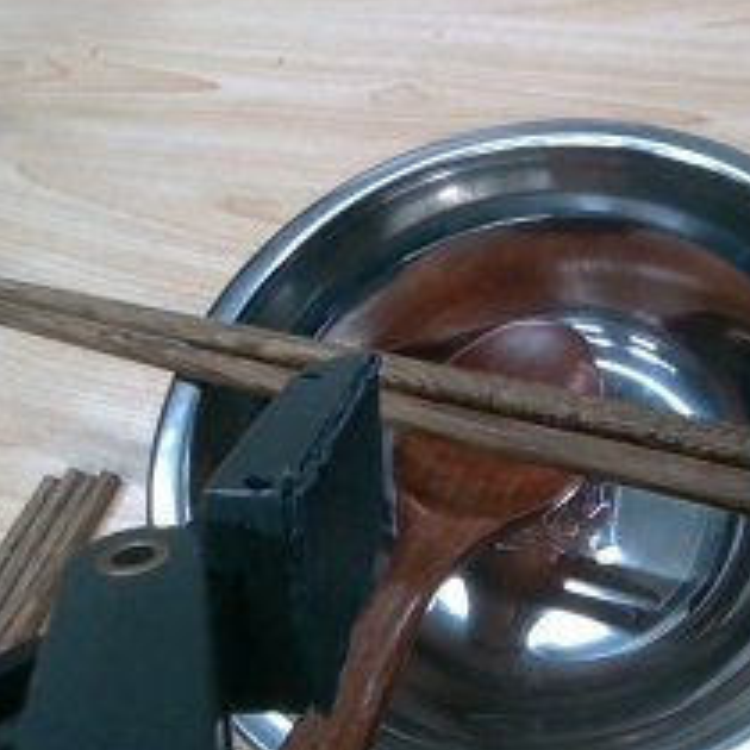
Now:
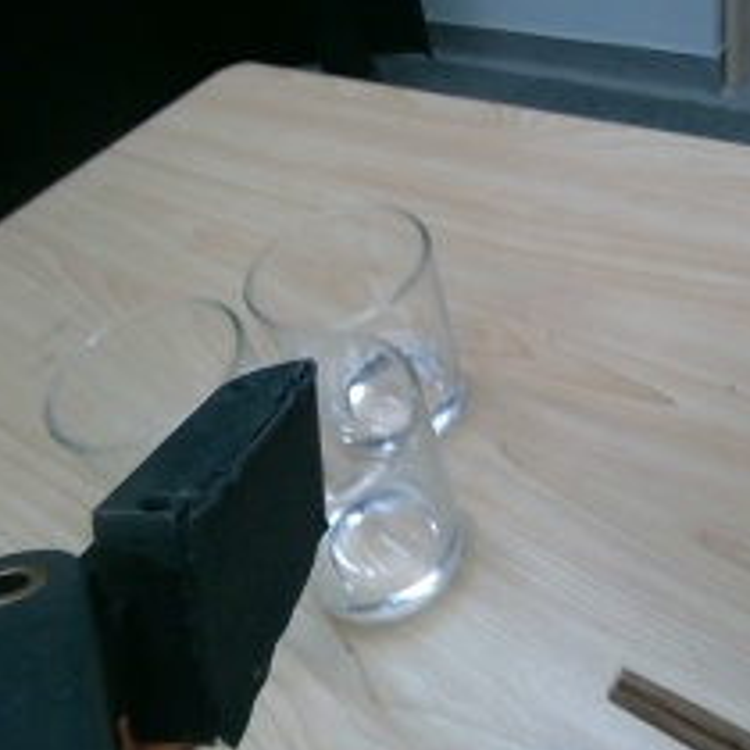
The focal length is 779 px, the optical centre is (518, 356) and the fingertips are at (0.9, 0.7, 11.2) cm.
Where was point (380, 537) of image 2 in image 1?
out of view
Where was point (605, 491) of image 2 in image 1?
[130, 183]
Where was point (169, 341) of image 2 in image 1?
out of view
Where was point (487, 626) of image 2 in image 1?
out of view
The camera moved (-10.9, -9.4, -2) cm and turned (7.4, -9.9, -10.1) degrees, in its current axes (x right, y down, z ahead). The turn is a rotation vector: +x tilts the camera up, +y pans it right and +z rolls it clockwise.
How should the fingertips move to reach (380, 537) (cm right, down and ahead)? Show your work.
Same point in image 1: out of view, so can't triangulate
Estimated depth ~ 28.2 cm
Right of the camera = (x - centre x) * depth / focal length = (380 - 518) * 28.2 / 779 = -5.0 cm
Down from the camera = (y - centre y) * depth / focal length = (537 - 356) * 28.2 / 779 = 6.6 cm
From the fingertips = (right, down, depth) - fingertips = (-5.0, 6.6, 28.2) - (0.9, 0.7, 11.2) = (-5.9, 5.9, 17.0) cm
Between the fingers? no
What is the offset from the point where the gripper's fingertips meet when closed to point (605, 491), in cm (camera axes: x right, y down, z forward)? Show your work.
Same point in image 1: (130, 183)
Lens distortion: small
Without the rotation = (130, 183) rotated by (-7.4, 9.9, 10.1) degrees = (316, 245)
Disparity in x = 316 - 605 = -289 px
Pixels from centre = 316 - 518 = -202 px
Depth = (focal length * move right - pixels from centre * move ahead) / disparity = (779 * (-10.9) - (-202) * (-2)) / (-289) = (-8491.1 - 404) / (-289) = -8895.1 / (-289) = 30.8 cm
Right of the camera = (x - centre x) * depth / focal length = (605 - 518) * 30.8 / 779 = 3.4 cm
Down from the camera = (y - centre y) * depth / focal length = (491 - 356) * 30.8 / 779 = 5.3 cm
From the fingertips = (right, down, depth) - fingertips = (3.4, 5.3, 30.8) - (0.9, 0.7, 11.2) = (2.5, 4.6, 19.6) cm
Between the fingers? no
